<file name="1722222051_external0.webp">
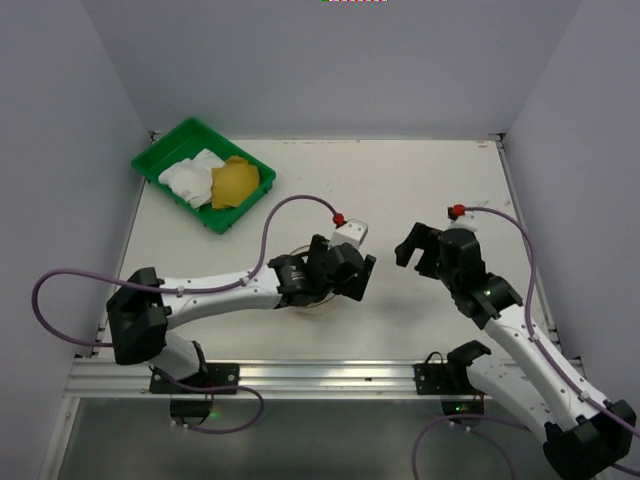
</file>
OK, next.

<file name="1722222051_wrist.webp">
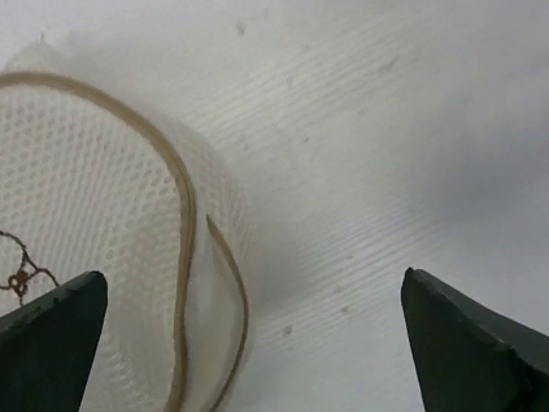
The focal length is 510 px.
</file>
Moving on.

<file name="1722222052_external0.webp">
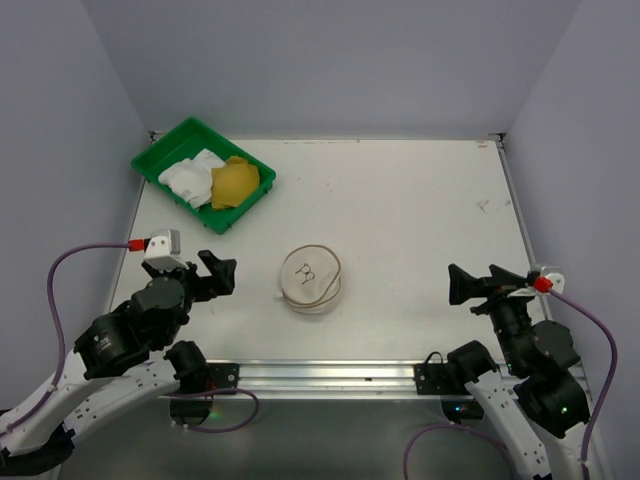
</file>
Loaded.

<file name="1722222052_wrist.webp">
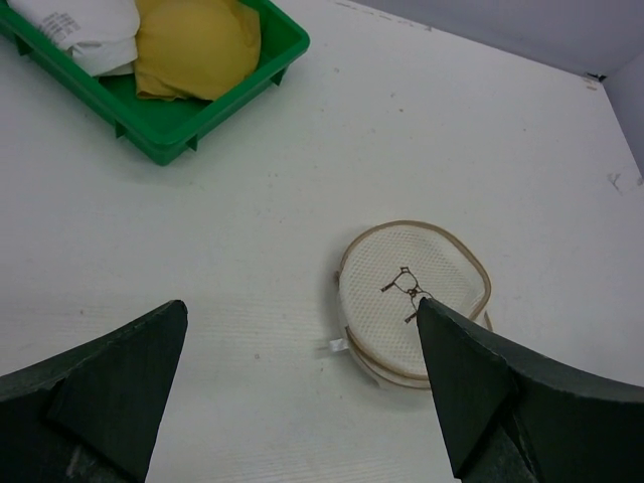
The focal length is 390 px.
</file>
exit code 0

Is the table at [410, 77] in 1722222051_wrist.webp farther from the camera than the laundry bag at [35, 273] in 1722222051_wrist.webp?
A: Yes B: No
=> A: Yes
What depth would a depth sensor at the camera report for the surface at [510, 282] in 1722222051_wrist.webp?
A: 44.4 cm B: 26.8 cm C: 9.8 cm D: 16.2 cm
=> B: 26.8 cm
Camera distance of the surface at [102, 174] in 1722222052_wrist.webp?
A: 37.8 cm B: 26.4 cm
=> A: 37.8 cm
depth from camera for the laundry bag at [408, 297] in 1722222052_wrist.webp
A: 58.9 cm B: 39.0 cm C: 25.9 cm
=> B: 39.0 cm
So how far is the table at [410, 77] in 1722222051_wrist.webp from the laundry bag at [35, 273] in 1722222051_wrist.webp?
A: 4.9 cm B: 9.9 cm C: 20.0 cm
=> C: 20.0 cm
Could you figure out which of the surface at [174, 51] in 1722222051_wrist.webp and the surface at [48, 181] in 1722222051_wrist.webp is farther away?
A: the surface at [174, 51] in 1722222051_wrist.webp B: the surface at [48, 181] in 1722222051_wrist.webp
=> A: the surface at [174, 51] in 1722222051_wrist.webp
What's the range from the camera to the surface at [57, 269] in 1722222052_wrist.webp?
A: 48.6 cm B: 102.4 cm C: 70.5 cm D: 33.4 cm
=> D: 33.4 cm
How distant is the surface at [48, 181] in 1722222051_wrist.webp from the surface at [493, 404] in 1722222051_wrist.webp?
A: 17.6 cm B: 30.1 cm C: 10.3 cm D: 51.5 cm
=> A: 17.6 cm
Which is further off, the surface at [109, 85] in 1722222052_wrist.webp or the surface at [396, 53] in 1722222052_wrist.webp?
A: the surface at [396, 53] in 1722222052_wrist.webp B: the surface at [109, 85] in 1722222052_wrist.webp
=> A: the surface at [396, 53] in 1722222052_wrist.webp
